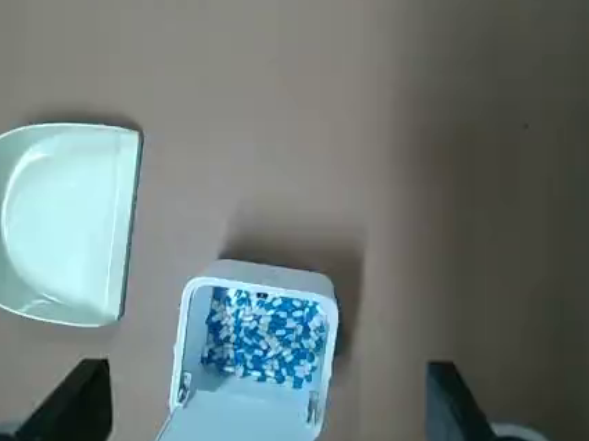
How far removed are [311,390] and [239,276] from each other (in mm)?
170

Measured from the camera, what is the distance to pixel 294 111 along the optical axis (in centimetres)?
60.8

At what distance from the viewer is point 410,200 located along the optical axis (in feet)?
2.01

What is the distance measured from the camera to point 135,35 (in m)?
0.61

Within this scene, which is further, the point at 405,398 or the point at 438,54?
the point at 405,398

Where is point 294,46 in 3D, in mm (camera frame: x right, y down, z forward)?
(0, -197, 600)

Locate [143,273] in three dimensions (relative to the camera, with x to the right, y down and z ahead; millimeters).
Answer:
(-178, 63, 639)

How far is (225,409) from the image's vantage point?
20.86 inches

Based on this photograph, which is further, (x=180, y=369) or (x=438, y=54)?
(x=438, y=54)

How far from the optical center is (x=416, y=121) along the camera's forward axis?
1.978 feet

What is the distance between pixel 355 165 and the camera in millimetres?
612

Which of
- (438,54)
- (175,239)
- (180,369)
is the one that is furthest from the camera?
(175,239)

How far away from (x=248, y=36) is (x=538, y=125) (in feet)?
1.12

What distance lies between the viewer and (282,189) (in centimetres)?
61.9

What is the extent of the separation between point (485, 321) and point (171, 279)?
1.213 ft

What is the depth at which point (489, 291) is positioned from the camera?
620mm

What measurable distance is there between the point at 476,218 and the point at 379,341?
0.18m

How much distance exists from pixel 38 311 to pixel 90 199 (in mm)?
144

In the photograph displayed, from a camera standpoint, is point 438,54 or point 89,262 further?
point 89,262

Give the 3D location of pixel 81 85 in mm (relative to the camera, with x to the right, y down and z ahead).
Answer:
(-248, -157, 618)

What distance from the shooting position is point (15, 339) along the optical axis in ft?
2.15

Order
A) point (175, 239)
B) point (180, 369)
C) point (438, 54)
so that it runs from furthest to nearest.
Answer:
1. point (175, 239)
2. point (438, 54)
3. point (180, 369)

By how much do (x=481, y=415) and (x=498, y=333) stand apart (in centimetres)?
55.8
